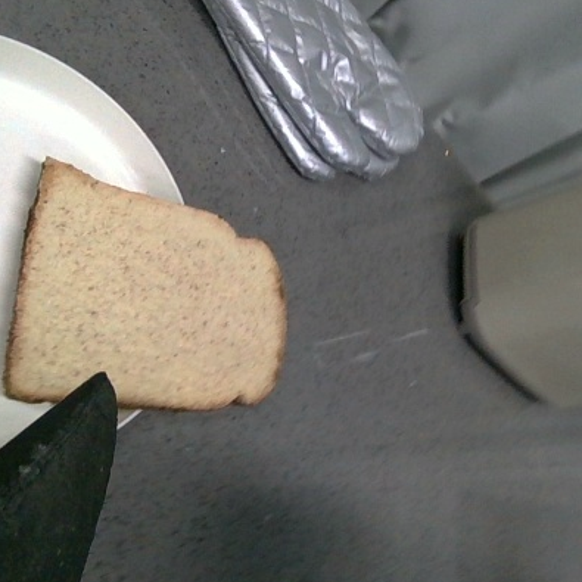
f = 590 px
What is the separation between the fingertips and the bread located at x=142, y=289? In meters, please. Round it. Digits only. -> 0.19
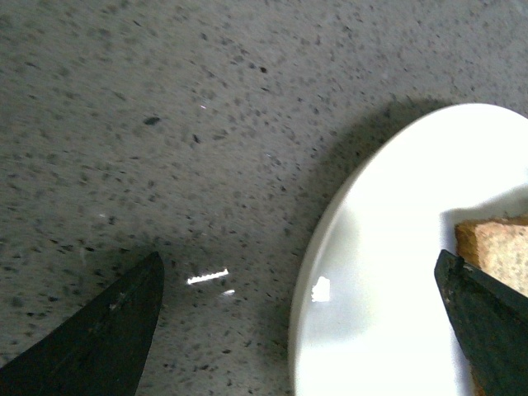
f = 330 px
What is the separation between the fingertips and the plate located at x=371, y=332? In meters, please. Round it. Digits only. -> 0.06
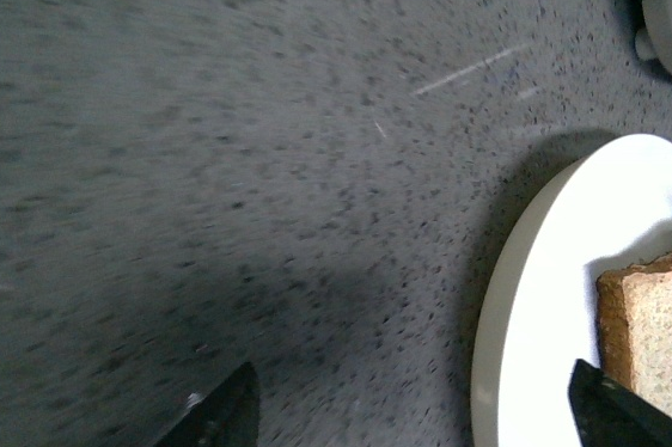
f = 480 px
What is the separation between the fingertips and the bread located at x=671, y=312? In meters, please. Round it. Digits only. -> 0.15
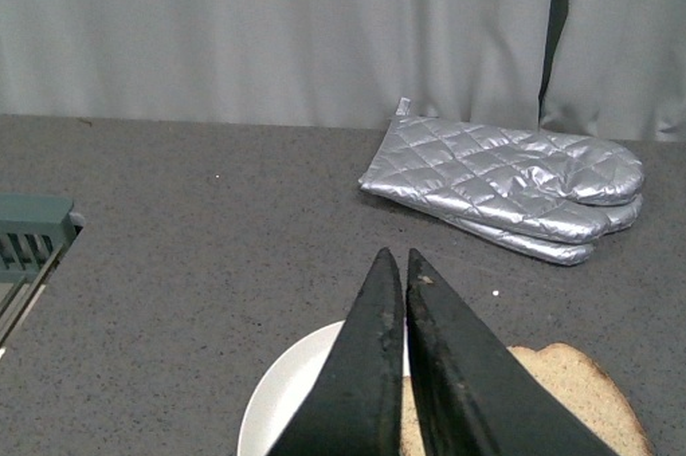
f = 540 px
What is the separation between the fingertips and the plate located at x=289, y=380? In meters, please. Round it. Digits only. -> 0.29
